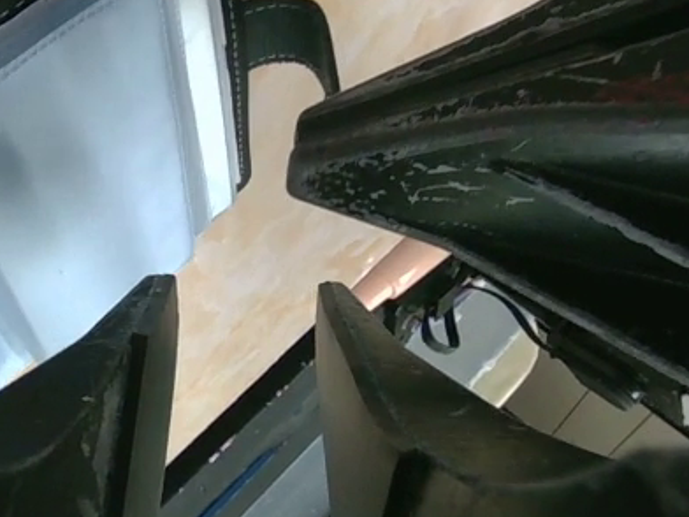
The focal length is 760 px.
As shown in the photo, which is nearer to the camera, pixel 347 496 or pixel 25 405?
pixel 25 405

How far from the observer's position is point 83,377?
9.1 centimetres

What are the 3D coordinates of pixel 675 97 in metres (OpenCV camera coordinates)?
(0.035, -0.017, 0.086)

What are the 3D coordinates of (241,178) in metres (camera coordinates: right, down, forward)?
(-0.029, -0.022, 0.209)

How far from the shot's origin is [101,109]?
0.476ft

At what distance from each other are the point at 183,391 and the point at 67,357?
0.682ft

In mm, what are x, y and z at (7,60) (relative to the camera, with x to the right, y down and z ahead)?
(-57, -33, 119)

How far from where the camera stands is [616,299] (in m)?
0.125

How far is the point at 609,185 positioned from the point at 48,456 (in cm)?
7.9

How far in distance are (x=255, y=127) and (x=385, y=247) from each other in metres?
0.177

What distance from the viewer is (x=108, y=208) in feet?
0.551

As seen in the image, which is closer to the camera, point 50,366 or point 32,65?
point 50,366

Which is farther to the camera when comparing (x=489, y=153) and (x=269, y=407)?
(x=269, y=407)

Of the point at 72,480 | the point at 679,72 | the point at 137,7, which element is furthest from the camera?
the point at 137,7

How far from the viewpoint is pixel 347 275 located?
0.364 meters

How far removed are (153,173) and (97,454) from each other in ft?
0.352

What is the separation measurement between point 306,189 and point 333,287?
0.85 inches

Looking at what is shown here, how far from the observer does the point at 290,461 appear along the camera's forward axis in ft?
1.623

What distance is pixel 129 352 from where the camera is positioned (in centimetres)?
10.2

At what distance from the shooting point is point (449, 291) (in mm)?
477

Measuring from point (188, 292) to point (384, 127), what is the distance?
0.492 feet

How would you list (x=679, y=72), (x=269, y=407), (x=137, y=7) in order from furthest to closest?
(x=269, y=407), (x=137, y=7), (x=679, y=72)

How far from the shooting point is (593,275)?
0.415 feet
